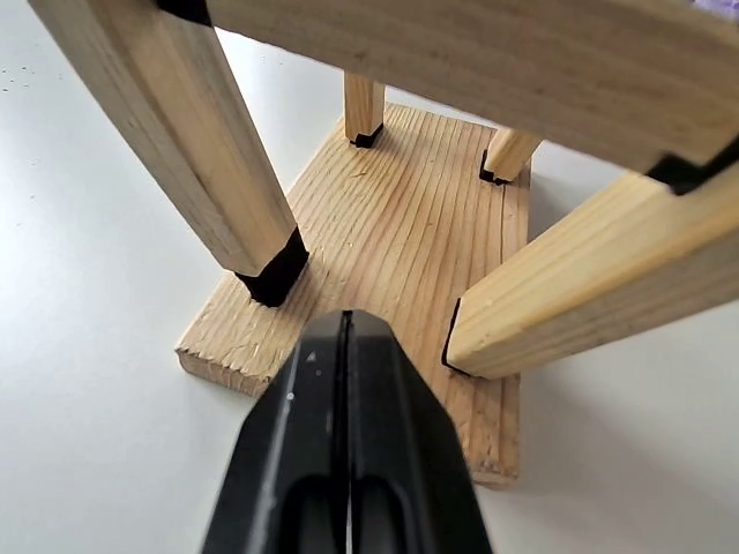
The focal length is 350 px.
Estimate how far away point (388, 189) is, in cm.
20.3
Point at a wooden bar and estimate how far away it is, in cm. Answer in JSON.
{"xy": [363, 92], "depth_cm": 20.3}
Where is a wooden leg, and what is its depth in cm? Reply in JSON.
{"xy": [644, 256], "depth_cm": 7.1}
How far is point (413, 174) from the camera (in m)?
0.215
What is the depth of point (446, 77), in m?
0.063
